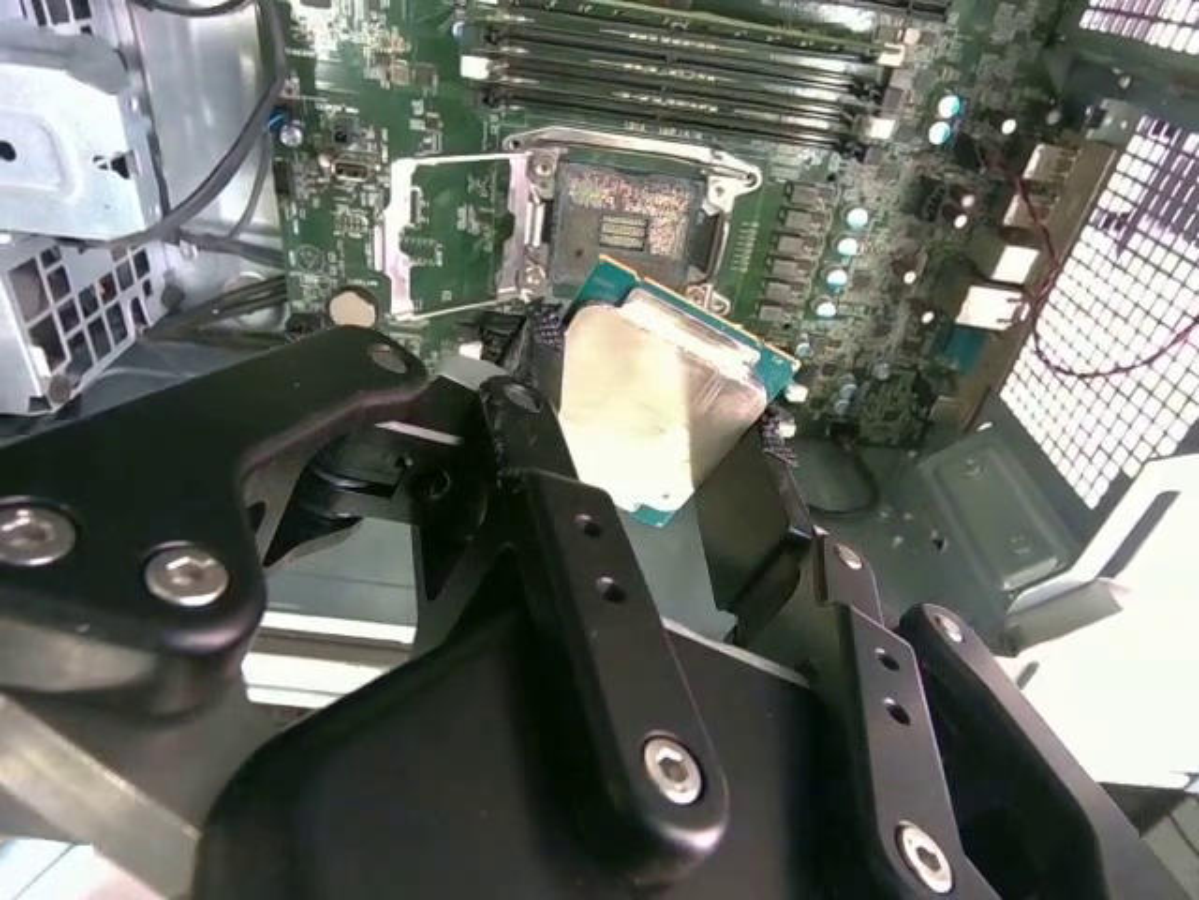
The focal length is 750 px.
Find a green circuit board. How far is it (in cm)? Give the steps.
Location: (418, 102)
Opposite edges: (281, 223), (986, 223)
Size in the image = 986 − 281 = 705 px
Real size ≈ 29.0 cm
Distance from the camera = focal length × real size / size in the image = 750 × 29.0 / 705 = 30.9 cm
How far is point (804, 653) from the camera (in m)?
0.099
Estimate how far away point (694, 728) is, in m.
0.066
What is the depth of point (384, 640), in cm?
23.5
